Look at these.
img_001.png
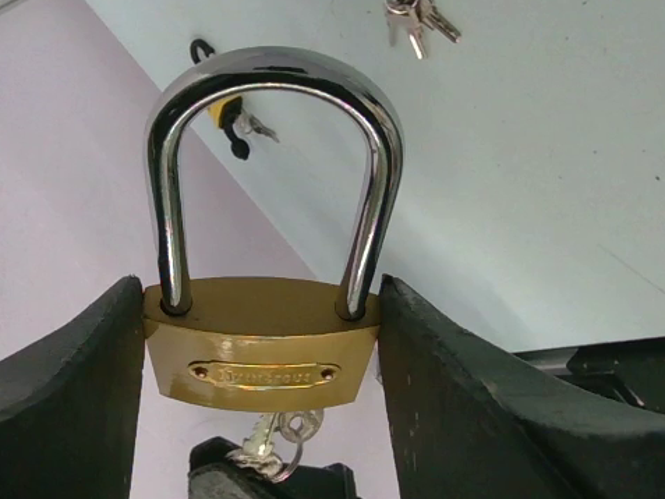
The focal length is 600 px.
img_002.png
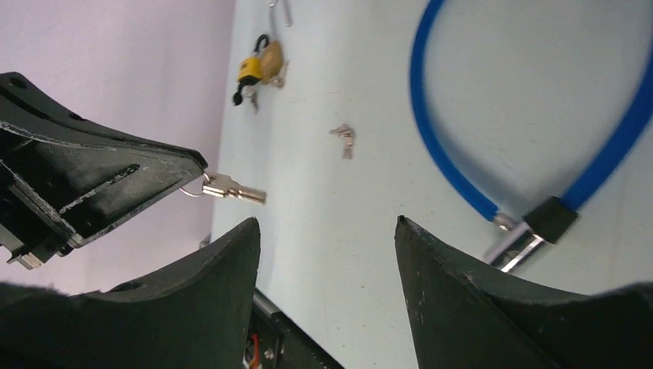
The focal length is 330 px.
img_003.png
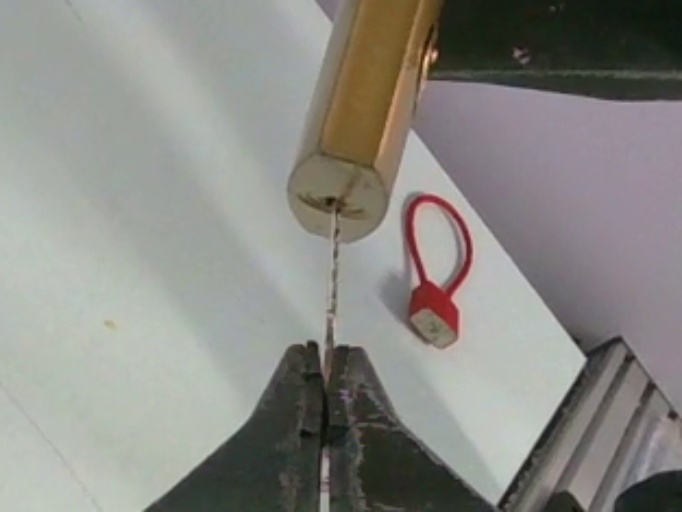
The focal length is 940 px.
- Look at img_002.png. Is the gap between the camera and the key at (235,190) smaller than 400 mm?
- yes
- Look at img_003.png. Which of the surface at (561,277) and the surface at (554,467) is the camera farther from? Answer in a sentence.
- As for the surface at (561,277) and the surface at (554,467), the farther away is the surface at (561,277).
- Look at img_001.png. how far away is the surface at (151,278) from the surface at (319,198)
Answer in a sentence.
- The vector from the surface at (319,198) to the surface at (151,278) has a length of 275 mm.
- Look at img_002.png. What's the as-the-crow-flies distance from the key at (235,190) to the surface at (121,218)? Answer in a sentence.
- The segment joining the key at (235,190) and the surface at (121,218) has a length of 68 mm.
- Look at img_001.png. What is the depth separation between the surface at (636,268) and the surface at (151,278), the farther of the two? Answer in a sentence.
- The surface at (151,278) is more remote from the camera than the surface at (636,268) by 375 mm.
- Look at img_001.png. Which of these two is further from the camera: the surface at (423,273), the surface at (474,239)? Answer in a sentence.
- Between the surface at (423,273) and the surface at (474,239), the object deeper in the scene is the surface at (423,273).
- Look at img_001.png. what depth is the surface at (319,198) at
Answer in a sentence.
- Seen from the camera, the surface at (319,198) lies at a depth of 621 mm.
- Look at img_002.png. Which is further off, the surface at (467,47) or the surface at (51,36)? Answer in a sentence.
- Between the surface at (467,47) and the surface at (51,36), the more distant from the lens is the surface at (51,36).
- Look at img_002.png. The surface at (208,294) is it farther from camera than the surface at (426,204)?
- no
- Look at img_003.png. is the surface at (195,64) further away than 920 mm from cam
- no
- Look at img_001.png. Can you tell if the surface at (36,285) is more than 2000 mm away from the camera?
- no
